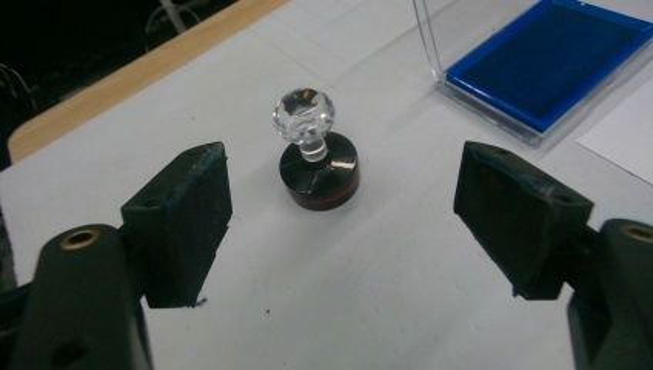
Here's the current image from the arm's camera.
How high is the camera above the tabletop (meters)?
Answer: roughly 0.195 meters
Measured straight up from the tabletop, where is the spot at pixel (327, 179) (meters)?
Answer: roughly 0.022 meters
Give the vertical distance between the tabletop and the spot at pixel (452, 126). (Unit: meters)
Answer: roughly 0.000 meters
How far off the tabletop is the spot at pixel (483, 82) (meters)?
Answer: roughly 0.015 meters
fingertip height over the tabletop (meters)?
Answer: roughly 0.107 meters
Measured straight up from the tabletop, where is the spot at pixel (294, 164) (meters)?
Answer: roughly 0.026 meters
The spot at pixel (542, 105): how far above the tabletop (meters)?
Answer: roughly 0.015 meters
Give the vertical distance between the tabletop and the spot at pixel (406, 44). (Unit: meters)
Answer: roughly 0.000 meters
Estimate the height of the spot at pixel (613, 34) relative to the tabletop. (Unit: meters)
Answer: roughly 0.016 meters
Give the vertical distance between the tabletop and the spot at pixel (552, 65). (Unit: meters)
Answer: roughly 0.015 meters
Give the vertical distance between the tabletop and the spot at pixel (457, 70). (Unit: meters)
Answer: roughly 0.017 meters
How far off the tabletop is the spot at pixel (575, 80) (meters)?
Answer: roughly 0.015 meters
